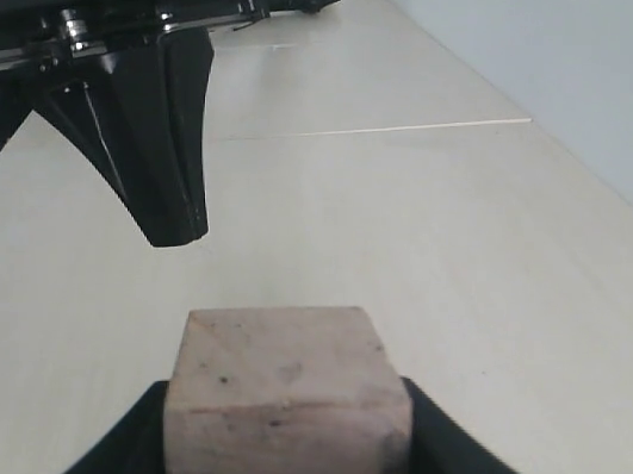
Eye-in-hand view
Current distance from fingertips to the small cube? In millimeters, please.
33 millimetres

